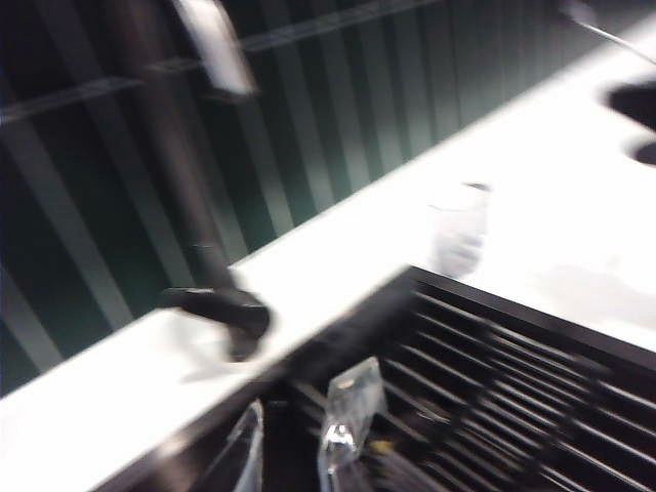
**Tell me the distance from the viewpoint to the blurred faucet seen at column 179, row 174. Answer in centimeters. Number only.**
42.2

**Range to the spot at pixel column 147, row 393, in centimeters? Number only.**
49.7

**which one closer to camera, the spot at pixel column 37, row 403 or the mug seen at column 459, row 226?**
spot at pixel column 37, row 403

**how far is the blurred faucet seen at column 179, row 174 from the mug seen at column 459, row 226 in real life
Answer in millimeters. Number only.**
317

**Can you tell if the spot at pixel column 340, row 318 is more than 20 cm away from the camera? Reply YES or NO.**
YES

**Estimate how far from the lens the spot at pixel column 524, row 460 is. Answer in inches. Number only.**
16.8

